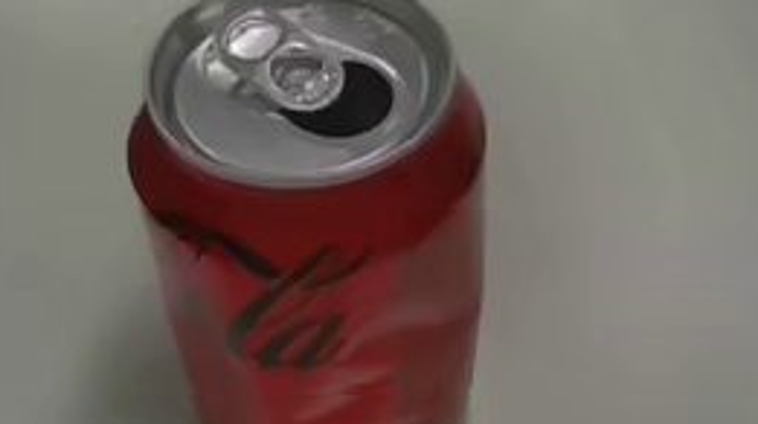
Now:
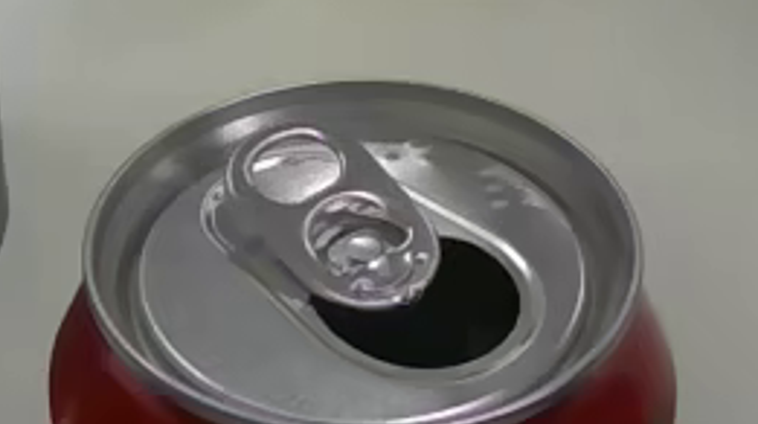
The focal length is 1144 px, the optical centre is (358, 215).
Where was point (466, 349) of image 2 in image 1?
[368, 122]
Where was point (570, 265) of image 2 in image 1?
[416, 64]
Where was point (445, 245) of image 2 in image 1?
[345, 66]
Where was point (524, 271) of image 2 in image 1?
[391, 73]
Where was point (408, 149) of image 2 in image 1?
[310, 9]
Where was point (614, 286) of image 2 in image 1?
[442, 71]
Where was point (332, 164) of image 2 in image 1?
[273, 30]
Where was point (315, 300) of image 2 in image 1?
[281, 110]
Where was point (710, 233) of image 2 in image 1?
out of view
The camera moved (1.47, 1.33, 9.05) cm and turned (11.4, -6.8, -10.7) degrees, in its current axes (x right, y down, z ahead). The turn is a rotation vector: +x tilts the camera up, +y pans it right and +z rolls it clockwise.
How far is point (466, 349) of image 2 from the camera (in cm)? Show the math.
Same point in image 1: (368, 122)
Lens distortion: small
Without the rotation = (368, 122) rotated by (-11.4, 6.8, 10.7) degrees = (500, 366)
Parallax in x = 500 - 466 = 34 px
Pixels from centre = 500 - 358 = 142 px
Depth = (focal length * move right - pixels from centre * move ahead) / parallax = (1144 * 1.47 - 142 * 9.05) / 34 = (1681.68 - 1285.1) / 34 = 396.58 / 34 = 11.7 cm
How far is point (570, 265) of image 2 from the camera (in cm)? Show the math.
Same point in image 1: (416, 64)
Lens distortion: small
Without the rotation = (416, 64) rotated by (-11.4, 6.8, 10.7) degrees = (559, 317)
Parallax in y = 317 - 265 = 52 px
Pixels from centre = 317 - 215 = 102 px
Depth = (focal length * move down - pixels from centre * move ahead) / parallax = (1144 * 1.33 - 102 * 9.05) / 52 = (1521.52 - 923.1) / 52 = 598.42 / 52 = 11.5 cm
